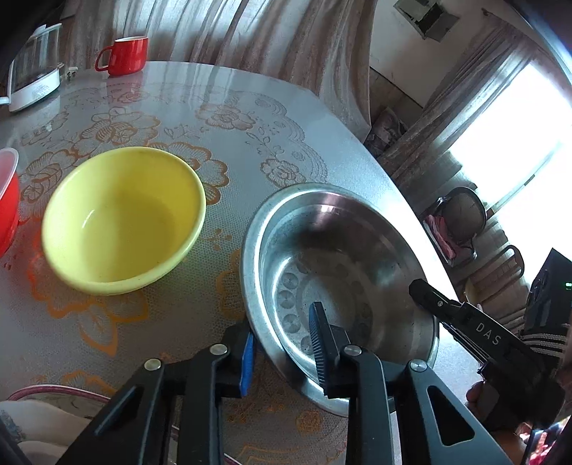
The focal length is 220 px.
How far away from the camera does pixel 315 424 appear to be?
0.119m

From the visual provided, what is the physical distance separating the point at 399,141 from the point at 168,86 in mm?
2171

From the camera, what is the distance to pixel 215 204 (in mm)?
185

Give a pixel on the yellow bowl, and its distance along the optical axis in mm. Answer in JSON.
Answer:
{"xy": [122, 218], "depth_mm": 134}

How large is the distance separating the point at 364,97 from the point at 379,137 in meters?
0.727

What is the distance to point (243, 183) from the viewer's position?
21.3 cm

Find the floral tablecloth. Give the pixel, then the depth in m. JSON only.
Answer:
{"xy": [222, 97], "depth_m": 0.307}

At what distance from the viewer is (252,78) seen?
42.5 centimetres

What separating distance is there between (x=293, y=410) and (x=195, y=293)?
0.105 m

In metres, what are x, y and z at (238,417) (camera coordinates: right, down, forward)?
(-0.028, 0.105, 0.104)

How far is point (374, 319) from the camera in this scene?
0.179 metres

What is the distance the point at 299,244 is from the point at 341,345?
4.21 inches

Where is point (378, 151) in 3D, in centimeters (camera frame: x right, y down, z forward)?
(101.6, -104.2, 203.7)

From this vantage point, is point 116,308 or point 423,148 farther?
point 423,148

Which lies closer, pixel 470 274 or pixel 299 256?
pixel 299 256

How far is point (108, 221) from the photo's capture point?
12.7 cm

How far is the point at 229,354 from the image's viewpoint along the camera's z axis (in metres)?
0.073

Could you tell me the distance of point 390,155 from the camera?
6.199 ft

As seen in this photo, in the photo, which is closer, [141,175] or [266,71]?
[141,175]
